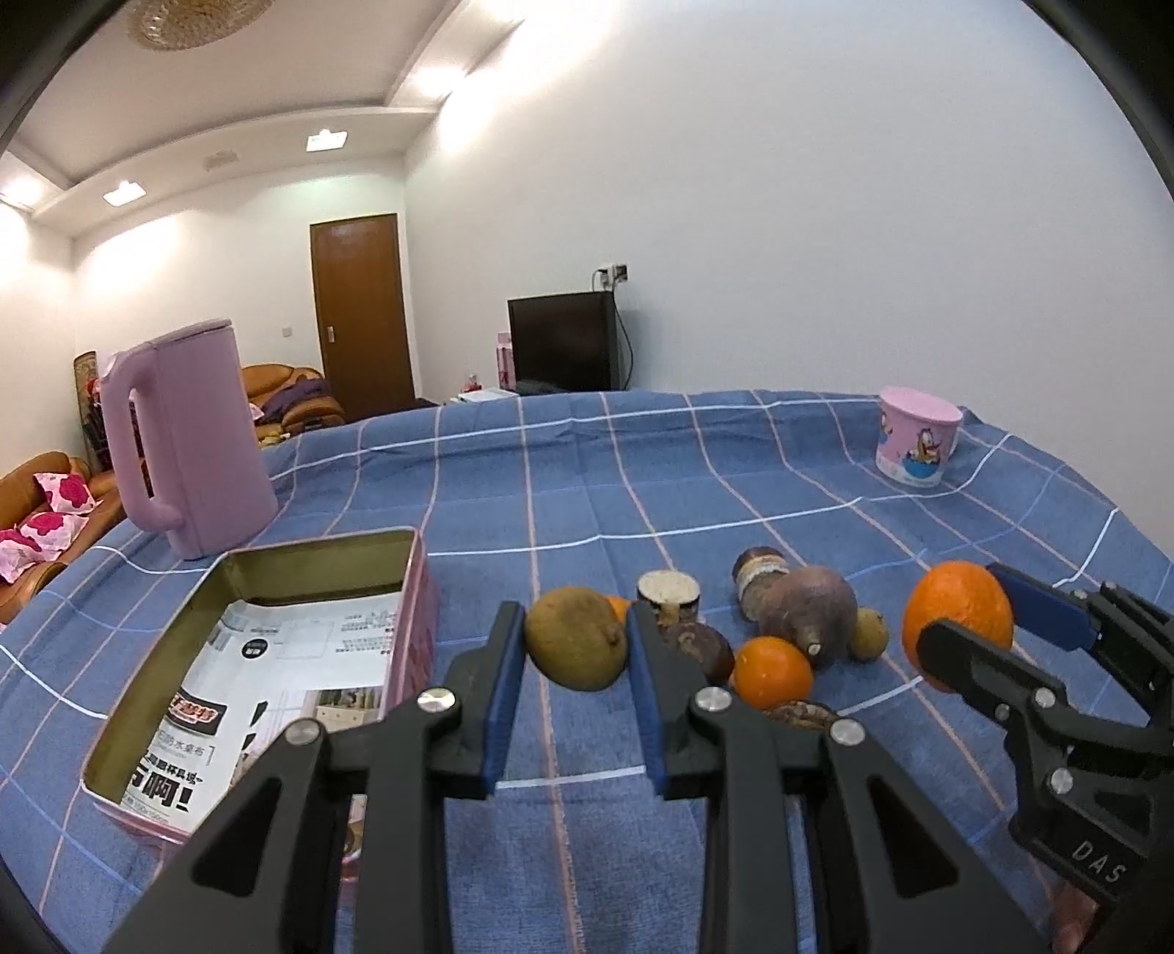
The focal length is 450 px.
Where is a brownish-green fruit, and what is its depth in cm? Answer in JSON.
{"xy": [577, 641], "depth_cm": 10.2}
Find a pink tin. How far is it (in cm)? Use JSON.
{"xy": [919, 425], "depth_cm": 34.5}
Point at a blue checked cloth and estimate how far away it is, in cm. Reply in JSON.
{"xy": [532, 494], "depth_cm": 39.6}
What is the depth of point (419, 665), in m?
0.184
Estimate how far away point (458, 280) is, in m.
2.901
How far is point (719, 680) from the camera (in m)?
0.177
